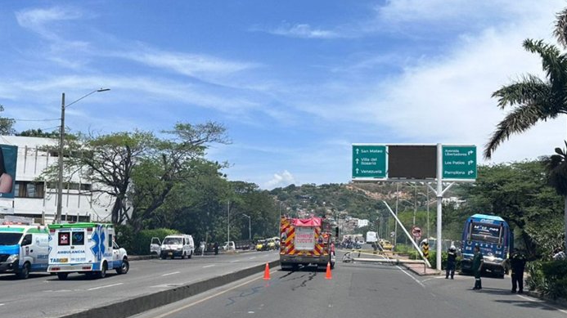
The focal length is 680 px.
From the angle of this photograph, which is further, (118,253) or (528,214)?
(528,214)

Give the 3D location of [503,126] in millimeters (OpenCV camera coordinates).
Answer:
(8379, -1246, 25825)

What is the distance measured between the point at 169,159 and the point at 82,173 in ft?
26.4

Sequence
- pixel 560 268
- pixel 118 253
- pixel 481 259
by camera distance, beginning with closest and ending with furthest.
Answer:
pixel 560 268
pixel 481 259
pixel 118 253

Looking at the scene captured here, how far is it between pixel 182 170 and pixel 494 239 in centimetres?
3125

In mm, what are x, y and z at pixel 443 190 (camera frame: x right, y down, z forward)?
(10003, 1939, 42296)

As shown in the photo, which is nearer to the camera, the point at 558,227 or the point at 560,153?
the point at 560,153

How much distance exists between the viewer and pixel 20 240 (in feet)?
97.6

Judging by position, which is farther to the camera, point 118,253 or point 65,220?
point 65,220

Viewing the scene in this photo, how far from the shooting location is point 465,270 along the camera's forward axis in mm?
38431

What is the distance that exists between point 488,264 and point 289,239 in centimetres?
1154

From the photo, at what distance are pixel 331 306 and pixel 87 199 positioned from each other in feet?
208

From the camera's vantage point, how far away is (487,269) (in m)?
38.3

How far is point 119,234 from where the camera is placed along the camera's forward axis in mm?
59908

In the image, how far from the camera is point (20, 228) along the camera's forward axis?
30592 mm

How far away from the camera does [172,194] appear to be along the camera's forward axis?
69613 millimetres

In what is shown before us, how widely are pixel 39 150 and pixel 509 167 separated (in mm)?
48558

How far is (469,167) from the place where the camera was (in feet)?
136

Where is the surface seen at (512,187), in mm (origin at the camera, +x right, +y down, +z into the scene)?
(16481, 2060, 48812)

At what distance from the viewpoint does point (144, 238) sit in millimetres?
63296

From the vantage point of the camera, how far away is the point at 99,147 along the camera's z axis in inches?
2263

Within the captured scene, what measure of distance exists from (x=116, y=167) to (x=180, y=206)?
63.9 feet

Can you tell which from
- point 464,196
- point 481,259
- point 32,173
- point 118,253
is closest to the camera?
point 481,259
